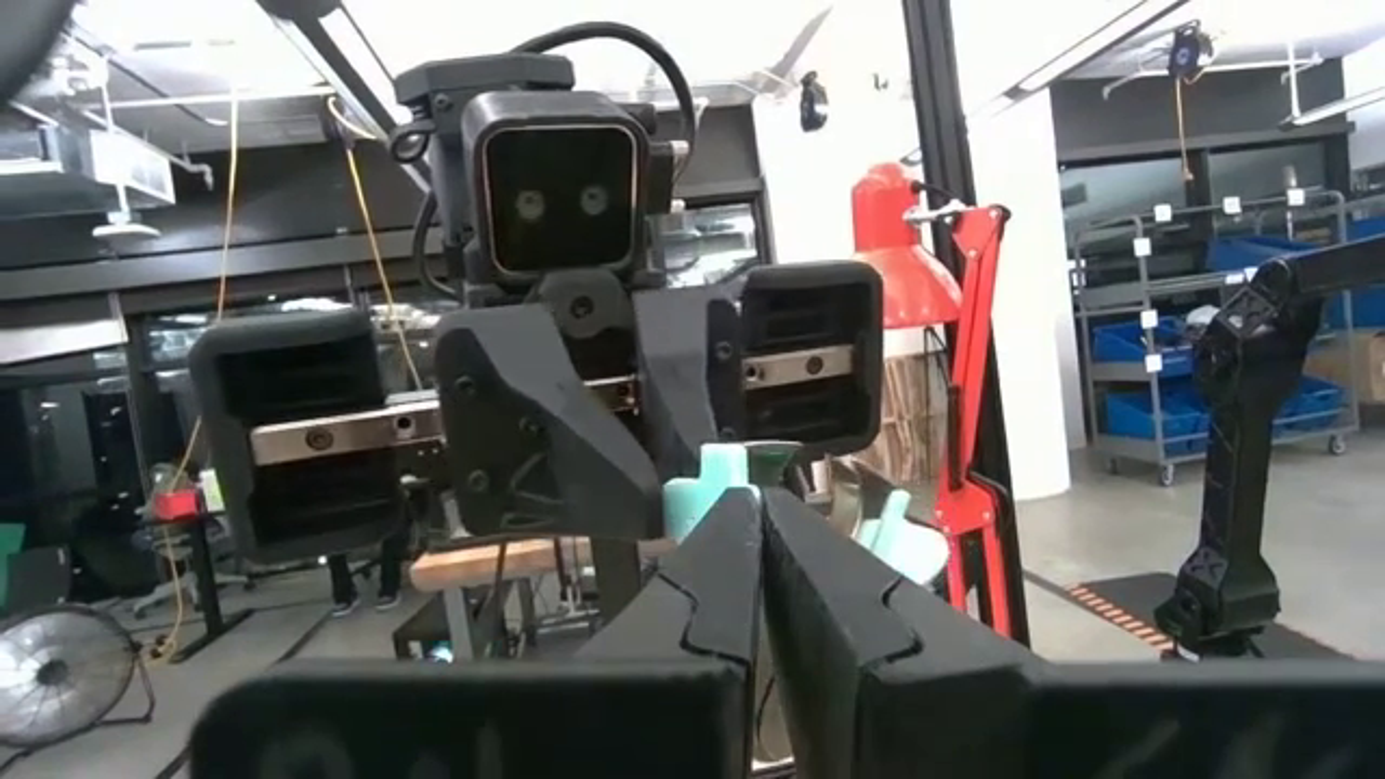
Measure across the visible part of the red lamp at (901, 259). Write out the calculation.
True span: about 13.7 cm
Edges: (867, 176), (929, 326)
Span in pixels = sqrt((929 - 867)^2 + (326 - 176)^2) = 162 px
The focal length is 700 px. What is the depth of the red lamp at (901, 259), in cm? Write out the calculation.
Distance from the camera = focal length * true span / span in pixels = 700 * 13.7 / 162 = 59.2 cm
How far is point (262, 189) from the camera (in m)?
4.755
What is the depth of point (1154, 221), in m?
4.912
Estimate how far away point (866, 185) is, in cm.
58.4
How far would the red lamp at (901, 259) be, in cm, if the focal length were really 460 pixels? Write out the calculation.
Distance from the camera = focal length * true span / span in pixels = 460 * 13.7 / 162 = 38.9 cm
